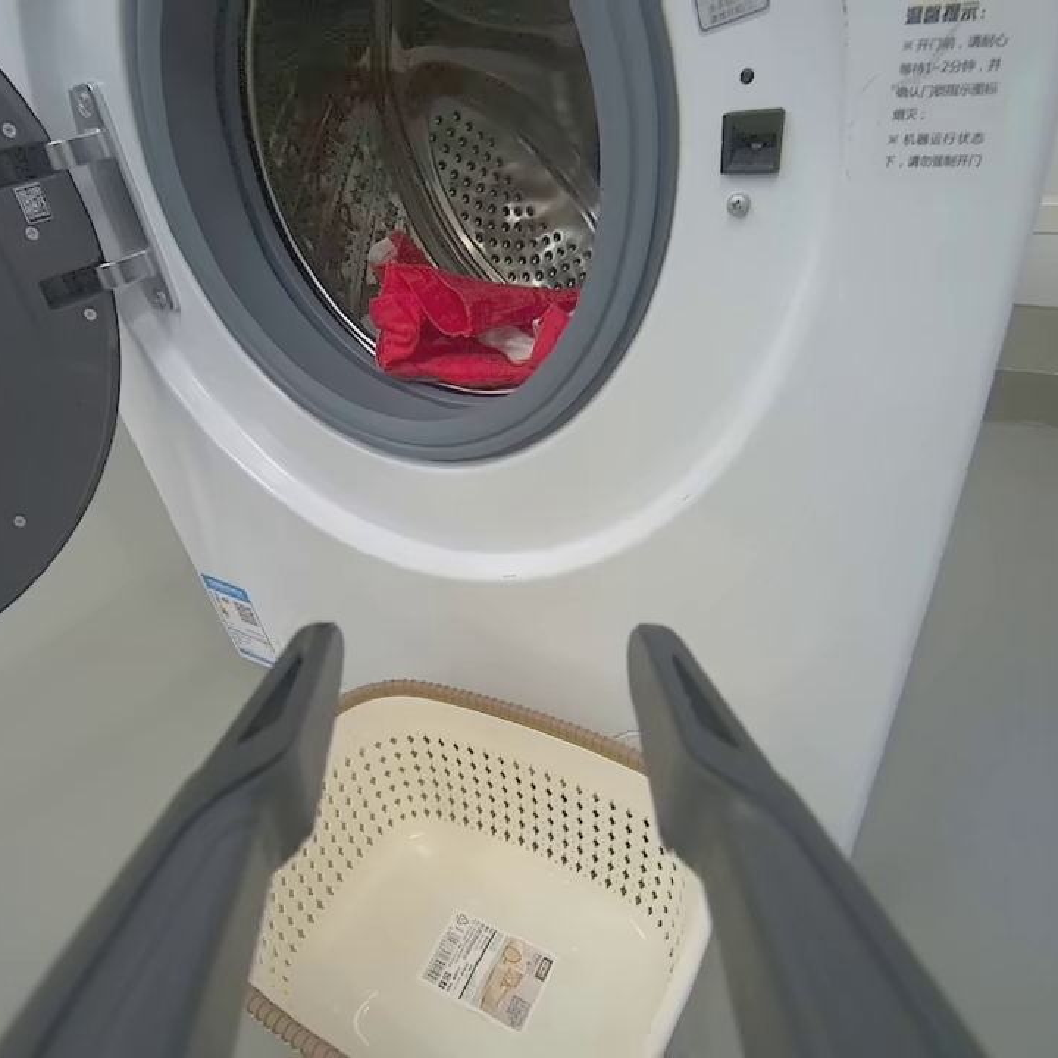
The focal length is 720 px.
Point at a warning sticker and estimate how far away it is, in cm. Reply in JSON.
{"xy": [485, 967], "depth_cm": 44.4}
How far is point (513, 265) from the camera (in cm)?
63.0
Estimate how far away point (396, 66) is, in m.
0.58
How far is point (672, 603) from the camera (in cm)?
37.1
